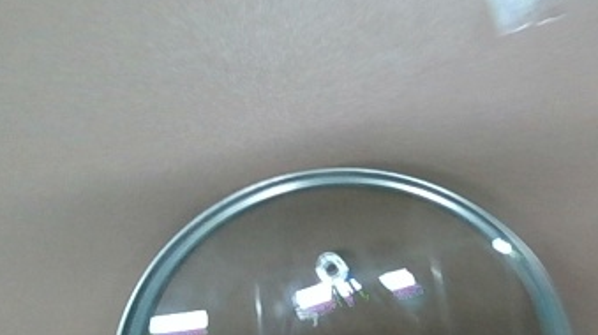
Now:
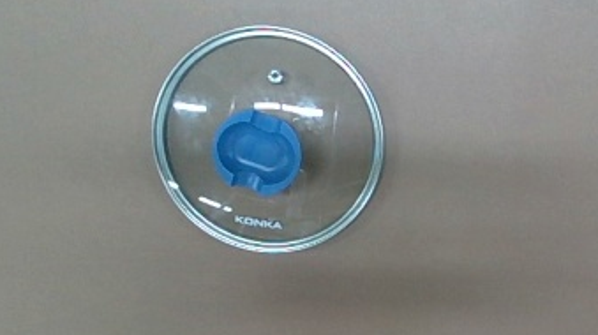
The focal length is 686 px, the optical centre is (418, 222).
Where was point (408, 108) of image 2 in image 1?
[597, 254]
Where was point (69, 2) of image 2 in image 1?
out of view
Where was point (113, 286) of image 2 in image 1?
out of view
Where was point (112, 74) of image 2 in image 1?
out of view
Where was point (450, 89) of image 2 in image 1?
out of view
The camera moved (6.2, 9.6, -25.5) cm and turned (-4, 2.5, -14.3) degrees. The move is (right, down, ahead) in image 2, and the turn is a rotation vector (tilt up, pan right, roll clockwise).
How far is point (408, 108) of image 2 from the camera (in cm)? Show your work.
In image 1: (597, 254)
Lens distortion: small
With the camera's turn undone = (597, 254) rotated by (4, -2.5, 14.3) degrees = (558, 245)
Shift in x = 558 - 408 = 150 px
Pixels from centre = 558 - 418 = 140 px
Depth = (focal length * move right - pixels from centre * move ahead) / shift = (686 * 6.2 - 140 * (-25.5)) / 150 = (4253.2 - (-3570)) / 150 = 7823.2 / 150 = 52.2 cm
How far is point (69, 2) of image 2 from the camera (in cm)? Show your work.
In image 1: out of view, so can't triangulate
Estimated depth ≈ 48.9 cm
